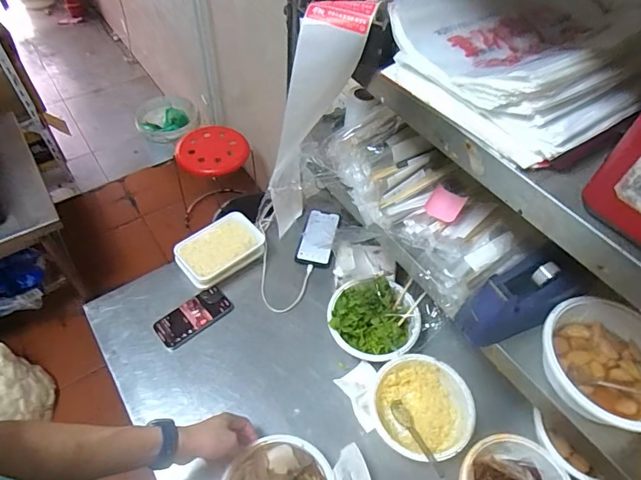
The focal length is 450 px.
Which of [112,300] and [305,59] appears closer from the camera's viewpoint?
[305,59]

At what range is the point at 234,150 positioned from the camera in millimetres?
1838

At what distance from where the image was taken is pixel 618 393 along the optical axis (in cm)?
56.8

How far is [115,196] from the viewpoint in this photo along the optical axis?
226.5 cm

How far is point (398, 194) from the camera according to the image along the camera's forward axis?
29.18 inches

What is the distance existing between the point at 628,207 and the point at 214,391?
2.262ft

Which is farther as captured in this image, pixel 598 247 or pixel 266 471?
pixel 266 471

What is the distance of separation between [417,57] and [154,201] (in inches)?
77.89

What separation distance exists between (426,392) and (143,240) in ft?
6.042

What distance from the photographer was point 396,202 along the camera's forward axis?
0.740 metres

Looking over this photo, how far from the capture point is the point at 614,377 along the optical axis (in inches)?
23.36

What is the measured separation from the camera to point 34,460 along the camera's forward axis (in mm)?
470

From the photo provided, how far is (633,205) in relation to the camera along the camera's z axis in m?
0.392

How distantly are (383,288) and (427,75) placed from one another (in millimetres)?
443

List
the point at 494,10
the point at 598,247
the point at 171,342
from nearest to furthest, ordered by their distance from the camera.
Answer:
the point at 598,247 < the point at 494,10 < the point at 171,342

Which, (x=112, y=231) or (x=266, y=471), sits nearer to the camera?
(x=266, y=471)

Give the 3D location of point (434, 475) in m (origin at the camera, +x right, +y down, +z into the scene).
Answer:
(0.189, 0.389, 0.736)

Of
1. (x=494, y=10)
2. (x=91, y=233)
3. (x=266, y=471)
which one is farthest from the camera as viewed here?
(x=91, y=233)

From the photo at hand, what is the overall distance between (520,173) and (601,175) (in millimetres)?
77

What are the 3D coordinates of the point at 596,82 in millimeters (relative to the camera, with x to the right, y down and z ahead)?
(300, -171, 485)

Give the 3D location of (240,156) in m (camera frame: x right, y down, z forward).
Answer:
(-0.327, -0.340, 1.811)

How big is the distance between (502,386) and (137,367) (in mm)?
676

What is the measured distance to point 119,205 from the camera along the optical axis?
2238 millimetres
